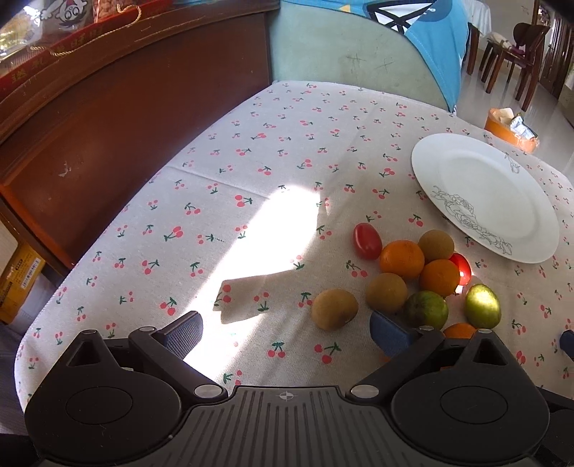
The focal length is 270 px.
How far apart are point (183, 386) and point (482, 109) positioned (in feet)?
6.126

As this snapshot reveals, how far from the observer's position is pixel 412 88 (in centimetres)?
33.8

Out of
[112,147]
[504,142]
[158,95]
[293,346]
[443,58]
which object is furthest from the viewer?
[504,142]

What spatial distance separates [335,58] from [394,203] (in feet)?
0.976

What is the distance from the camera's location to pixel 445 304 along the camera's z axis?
0.494ft

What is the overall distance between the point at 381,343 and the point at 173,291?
0.151 m

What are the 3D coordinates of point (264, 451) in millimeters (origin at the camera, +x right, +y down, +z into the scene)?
(-5, 40, 42)

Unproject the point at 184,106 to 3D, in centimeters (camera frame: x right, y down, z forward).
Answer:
(-12.7, -17.4, 27.8)

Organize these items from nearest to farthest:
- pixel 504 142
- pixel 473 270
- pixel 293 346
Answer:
pixel 293 346 < pixel 473 270 < pixel 504 142

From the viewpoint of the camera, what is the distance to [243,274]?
7.76 inches

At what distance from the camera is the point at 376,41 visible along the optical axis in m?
0.303

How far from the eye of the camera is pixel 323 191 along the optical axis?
0.797 feet

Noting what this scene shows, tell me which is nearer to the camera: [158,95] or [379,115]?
[158,95]

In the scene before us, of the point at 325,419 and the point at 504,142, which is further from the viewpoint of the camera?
the point at 504,142

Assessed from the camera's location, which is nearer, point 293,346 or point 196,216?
point 293,346

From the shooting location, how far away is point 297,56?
37.8cm

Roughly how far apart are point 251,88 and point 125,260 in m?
0.332

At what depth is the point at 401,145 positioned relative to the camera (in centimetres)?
29.3

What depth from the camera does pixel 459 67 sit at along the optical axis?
277 millimetres

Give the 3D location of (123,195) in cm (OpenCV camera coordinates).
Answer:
(-18.1, -5.9, 25.2)

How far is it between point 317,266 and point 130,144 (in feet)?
0.750

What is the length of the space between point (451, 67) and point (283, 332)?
427 mm

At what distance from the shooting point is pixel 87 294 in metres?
0.185
